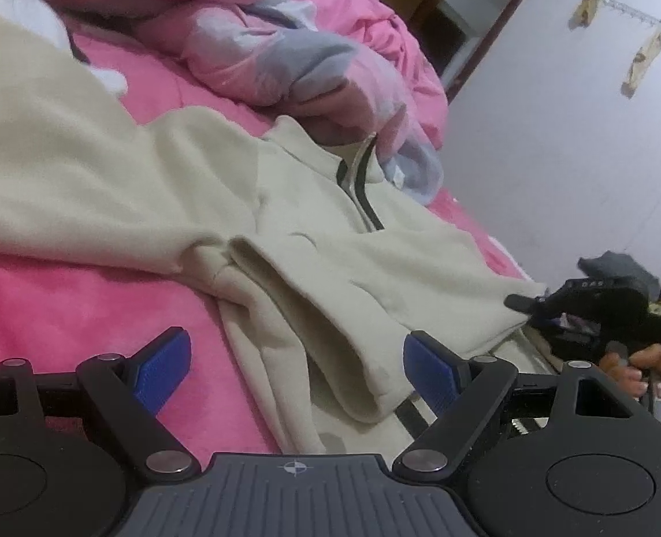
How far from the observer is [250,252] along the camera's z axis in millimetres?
193

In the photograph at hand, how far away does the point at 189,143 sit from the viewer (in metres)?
0.28

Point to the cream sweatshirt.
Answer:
(307, 253)

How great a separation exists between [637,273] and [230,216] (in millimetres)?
723

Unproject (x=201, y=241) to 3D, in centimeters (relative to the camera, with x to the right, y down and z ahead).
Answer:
(-5.9, -1.2, 19.3)

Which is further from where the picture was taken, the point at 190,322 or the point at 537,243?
the point at 537,243

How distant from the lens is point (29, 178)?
0.16 metres

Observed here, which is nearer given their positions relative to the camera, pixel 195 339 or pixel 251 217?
pixel 195 339

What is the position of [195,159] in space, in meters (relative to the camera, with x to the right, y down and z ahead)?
(-0.091, -0.073, 0.276)

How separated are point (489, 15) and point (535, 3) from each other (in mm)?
436

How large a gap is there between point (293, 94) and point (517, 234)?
54.32 inches

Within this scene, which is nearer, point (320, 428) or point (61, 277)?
point (61, 277)

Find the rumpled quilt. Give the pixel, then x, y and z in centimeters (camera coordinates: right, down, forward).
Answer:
(272, 47), at (-7.0, -27.9, 49.0)

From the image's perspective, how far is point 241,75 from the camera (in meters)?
0.49

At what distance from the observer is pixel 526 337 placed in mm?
407

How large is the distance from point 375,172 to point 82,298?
40.6 cm

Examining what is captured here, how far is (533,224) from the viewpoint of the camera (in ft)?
5.17

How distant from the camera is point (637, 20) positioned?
4.132 feet

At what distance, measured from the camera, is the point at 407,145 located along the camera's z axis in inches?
25.92
